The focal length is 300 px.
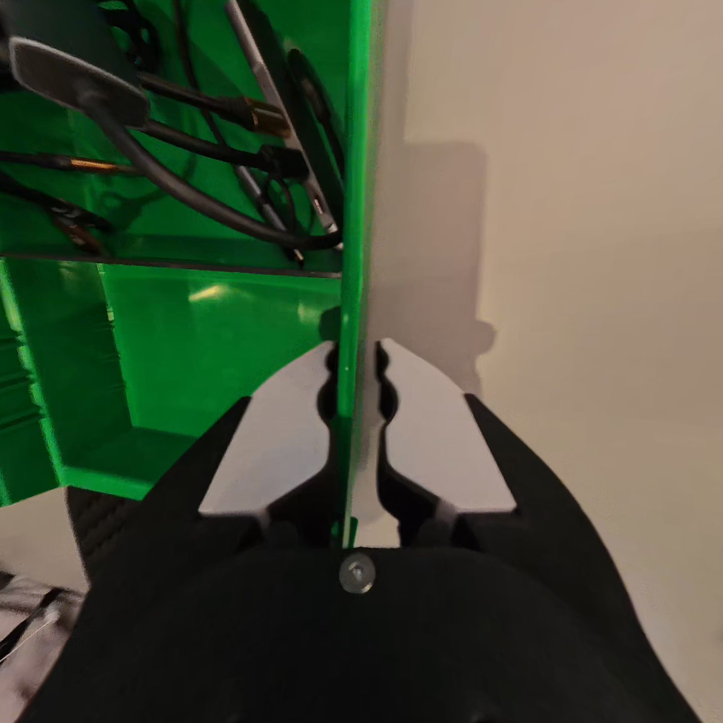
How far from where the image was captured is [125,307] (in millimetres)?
210

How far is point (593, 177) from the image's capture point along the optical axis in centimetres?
14.2

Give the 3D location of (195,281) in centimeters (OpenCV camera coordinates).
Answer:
(-10.7, -5.2, 19.6)

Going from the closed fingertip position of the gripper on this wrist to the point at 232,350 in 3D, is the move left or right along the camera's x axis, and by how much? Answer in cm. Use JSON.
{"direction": "left", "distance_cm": 8.5}

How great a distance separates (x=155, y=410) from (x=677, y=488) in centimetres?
34.3

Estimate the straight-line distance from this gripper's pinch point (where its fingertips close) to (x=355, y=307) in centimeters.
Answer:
4.9

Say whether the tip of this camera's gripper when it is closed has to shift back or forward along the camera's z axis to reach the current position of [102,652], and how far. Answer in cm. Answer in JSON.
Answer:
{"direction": "back", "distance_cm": 10.0}

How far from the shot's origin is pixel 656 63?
12.8 cm

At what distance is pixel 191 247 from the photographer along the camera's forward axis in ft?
0.616

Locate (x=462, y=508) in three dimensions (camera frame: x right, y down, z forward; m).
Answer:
(0.021, 0.031, 0.064)

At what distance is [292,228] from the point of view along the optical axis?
170 mm

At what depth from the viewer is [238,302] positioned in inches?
7.63

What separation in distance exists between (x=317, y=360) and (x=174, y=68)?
0.182 meters

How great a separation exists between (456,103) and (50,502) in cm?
46.0

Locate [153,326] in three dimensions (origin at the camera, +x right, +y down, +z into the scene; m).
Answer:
(-0.144, -0.024, 0.210)

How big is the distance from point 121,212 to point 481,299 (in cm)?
22.6

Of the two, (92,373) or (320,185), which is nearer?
(320,185)

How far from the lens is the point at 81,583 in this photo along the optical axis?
32.5 cm

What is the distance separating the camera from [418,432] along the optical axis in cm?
8.2

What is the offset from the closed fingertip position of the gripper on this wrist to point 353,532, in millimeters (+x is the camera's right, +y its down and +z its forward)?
(-3, 103, 26)

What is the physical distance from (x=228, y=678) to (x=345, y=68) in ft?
0.687

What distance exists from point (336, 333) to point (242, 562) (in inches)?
5.66

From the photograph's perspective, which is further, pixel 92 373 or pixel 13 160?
pixel 92 373

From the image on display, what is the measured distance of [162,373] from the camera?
0.219 meters

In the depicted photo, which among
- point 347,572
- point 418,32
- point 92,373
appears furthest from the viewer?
point 92,373

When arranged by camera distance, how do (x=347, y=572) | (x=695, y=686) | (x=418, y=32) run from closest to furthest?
1. (x=347, y=572)
2. (x=418, y=32)
3. (x=695, y=686)
